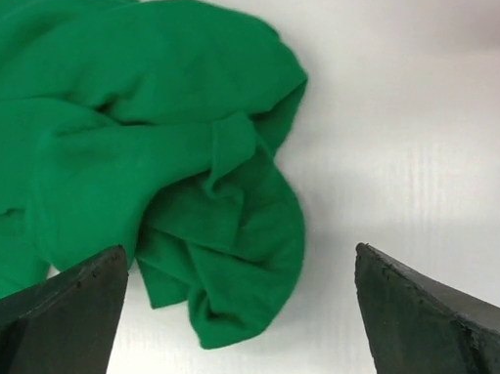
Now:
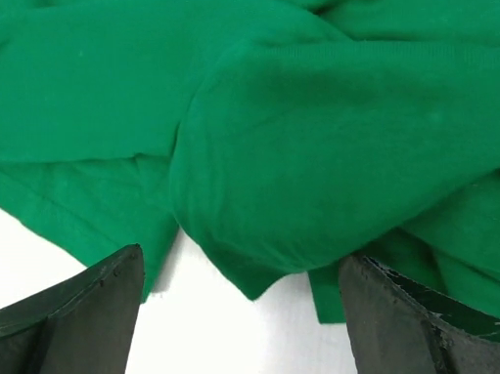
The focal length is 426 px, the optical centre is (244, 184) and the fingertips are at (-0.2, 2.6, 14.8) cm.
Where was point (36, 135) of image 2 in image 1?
out of view
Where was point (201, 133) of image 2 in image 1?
[38, 190]
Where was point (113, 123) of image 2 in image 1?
out of view
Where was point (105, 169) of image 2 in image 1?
out of view
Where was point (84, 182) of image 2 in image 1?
out of view
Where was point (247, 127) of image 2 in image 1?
[61, 182]
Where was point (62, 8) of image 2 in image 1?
out of view
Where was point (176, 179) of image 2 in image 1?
[28, 221]
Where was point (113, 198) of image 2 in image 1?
[1, 245]
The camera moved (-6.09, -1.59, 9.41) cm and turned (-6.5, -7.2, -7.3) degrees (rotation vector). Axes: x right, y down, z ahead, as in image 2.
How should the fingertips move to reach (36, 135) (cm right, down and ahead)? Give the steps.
Match in image 1: out of view, so can't triangulate
Depth ~ 20.8 cm
Right of the camera = (x - centre x) * depth / focal length = (36 - 244) * 20.8 / 426 = -10.2 cm
Down from the camera = (y - centre y) * depth / focal length = (135 - 184) * 20.8 / 426 = -2.4 cm
Offset = (right, down, depth) - fingertips = (-10.2, -2.4, 20.8) - (-0.2, 2.6, 14.8) = (-10.0, -5.0, 6.0) cm
Is that point where the fingertips would close? no
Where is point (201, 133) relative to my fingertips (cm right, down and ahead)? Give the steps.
Match in image 1: (38, 190)
Lens distortion: small
With the camera's turn undone = (38, 190) rotated by (6.5, 7.2, 7.3) degrees = (103, 121)
Parallax in x = 103 - 201 = -98 px
Pixels from centre = 103 - 244 = -141 px
Depth = (focal length * move right - pixels from centre * move ahead) / parallax = (426 * (-6.09) - (-141) * 9.41) / (-98) = (-2594.34 - (-1326.81)) / (-98) = -1267.53 / (-98) = 12.9 cm
Right of the camera = (x - centre x) * depth / focal length = (201 - 244) * 12.9 / 426 = -1.3 cm
Down from the camera = (y - centre y) * depth / focal length = (133 - 184) * 12.9 / 426 = -1.5 cm
Offset = (right, down, depth) - fingertips = (-1.3, -1.5, 12.9) - (-0.2, 2.6, 14.8) = (-1.1, -4.1, -1.9) cm
Is that point where the fingertips would close? no
